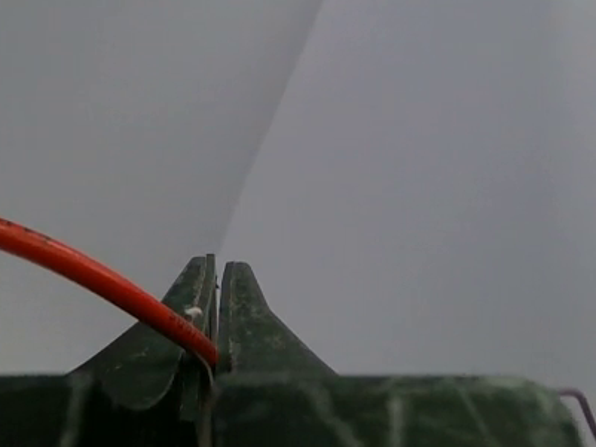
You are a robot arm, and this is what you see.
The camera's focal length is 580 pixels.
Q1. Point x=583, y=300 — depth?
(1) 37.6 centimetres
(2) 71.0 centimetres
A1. 2

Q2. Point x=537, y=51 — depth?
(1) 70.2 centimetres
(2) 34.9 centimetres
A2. 1

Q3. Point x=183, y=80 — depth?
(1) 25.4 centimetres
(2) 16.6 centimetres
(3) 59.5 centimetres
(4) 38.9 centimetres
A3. 3

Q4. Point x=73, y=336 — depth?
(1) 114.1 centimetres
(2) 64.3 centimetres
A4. 2

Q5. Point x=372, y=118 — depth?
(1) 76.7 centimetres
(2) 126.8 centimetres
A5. 1

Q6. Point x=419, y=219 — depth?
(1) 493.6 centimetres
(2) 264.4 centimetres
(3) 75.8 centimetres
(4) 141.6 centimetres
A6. 3

